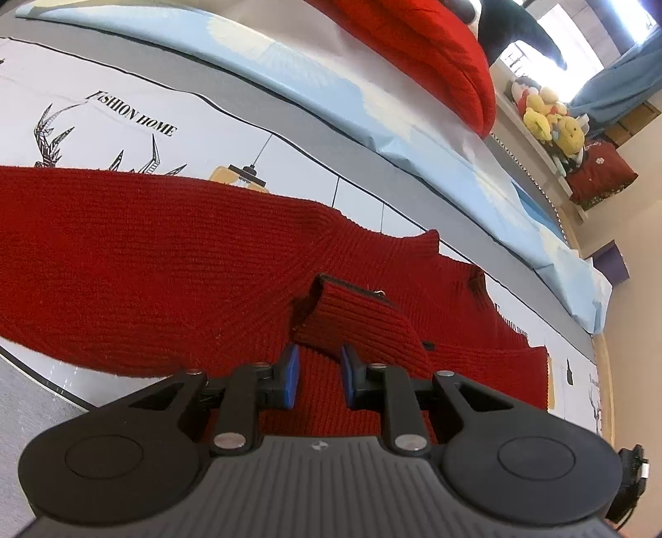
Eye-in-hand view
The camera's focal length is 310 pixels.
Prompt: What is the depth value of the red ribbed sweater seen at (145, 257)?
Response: 195 mm.

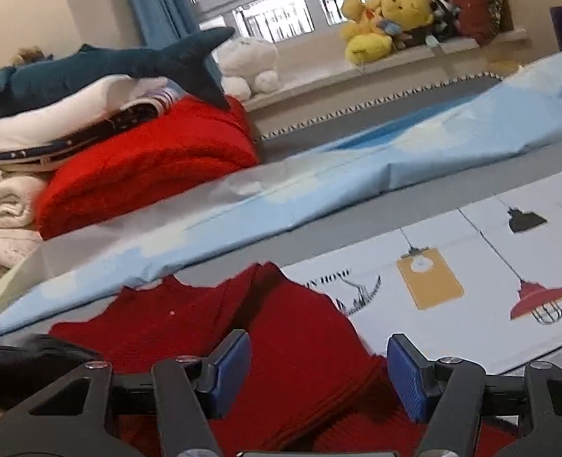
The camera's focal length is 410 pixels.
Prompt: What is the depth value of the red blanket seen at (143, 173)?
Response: 873 mm.

